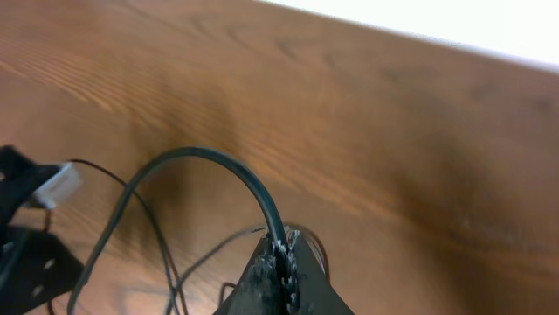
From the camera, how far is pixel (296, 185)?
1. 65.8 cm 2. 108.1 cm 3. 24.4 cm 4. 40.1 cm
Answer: 4
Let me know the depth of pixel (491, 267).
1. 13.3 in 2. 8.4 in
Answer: 1
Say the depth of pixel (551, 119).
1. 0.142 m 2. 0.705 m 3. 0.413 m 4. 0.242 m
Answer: 3
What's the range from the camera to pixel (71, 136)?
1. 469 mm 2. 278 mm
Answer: 1
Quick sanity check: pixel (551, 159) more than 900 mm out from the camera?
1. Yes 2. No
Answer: 2
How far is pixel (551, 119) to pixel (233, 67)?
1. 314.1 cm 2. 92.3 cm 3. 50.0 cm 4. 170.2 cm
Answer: 3
